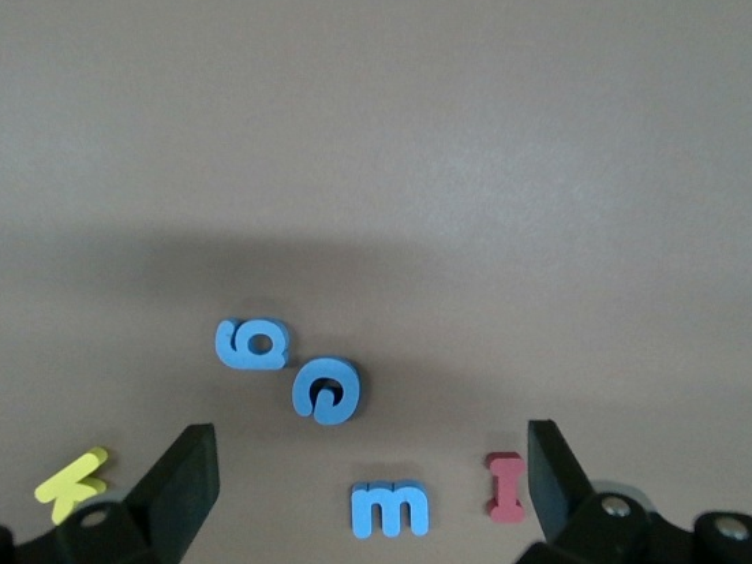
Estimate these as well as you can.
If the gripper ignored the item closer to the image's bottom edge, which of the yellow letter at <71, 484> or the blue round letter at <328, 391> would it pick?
the blue round letter
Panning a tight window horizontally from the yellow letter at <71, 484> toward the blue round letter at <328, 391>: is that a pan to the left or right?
right
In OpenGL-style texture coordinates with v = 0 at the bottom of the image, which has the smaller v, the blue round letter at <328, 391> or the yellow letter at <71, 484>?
the yellow letter
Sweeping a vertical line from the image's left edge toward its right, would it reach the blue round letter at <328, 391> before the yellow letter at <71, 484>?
no
